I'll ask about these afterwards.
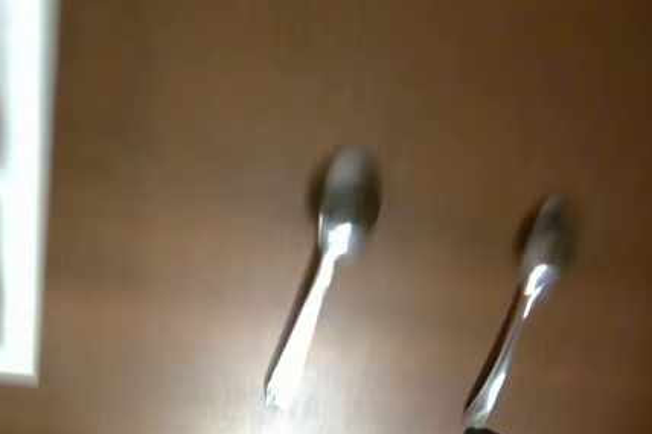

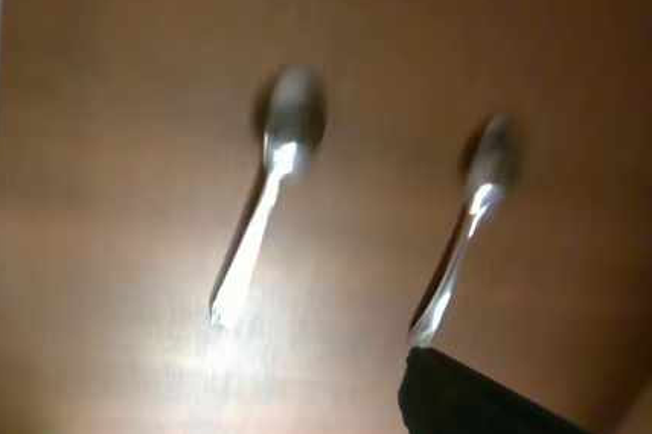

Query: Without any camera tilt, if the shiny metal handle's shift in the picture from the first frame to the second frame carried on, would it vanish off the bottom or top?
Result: Top.
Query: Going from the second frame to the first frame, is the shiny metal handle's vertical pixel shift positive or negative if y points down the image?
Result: Positive.
